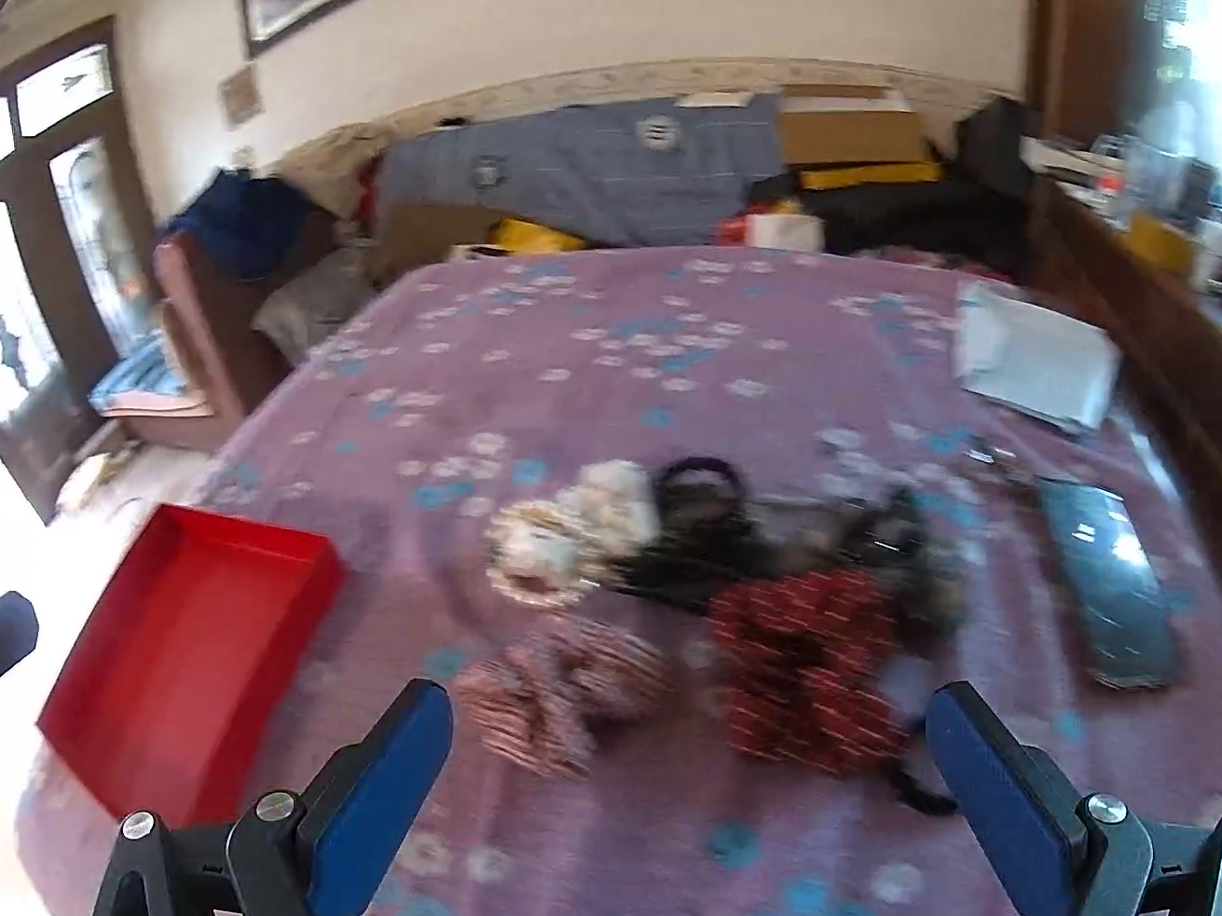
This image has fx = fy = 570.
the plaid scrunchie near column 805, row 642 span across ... 2.7 in.
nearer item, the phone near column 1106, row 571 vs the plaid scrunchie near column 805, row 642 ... The plaid scrunchie.
